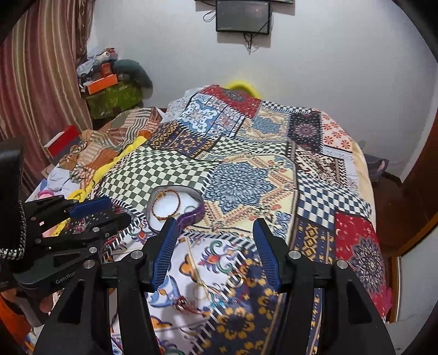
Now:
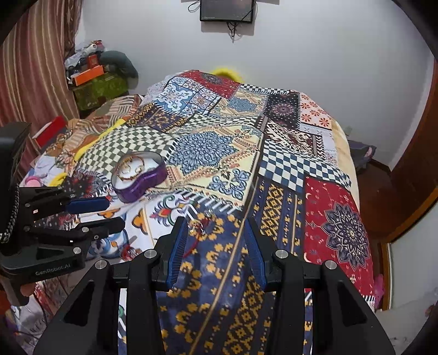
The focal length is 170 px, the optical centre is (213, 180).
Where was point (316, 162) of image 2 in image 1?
[343, 195]
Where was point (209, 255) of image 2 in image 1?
[260, 300]
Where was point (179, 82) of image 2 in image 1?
[203, 100]
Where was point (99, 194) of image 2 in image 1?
[131, 230]
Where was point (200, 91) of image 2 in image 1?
[224, 110]
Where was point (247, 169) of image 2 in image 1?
[288, 211]
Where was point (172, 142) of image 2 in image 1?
[206, 174]
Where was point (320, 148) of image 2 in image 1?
[343, 173]
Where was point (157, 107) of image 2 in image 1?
[182, 128]
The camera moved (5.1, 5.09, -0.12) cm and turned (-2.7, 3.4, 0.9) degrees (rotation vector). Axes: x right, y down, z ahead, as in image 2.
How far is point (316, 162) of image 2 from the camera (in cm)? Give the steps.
Same point in image 1: (343, 195)
Lens distortion: too large to triangulate
Depth ~ 29.7 cm
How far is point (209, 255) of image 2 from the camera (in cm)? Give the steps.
Same point in image 1: (260, 300)
Lens distortion: too large to triangulate
Depth ~ 16.5 cm
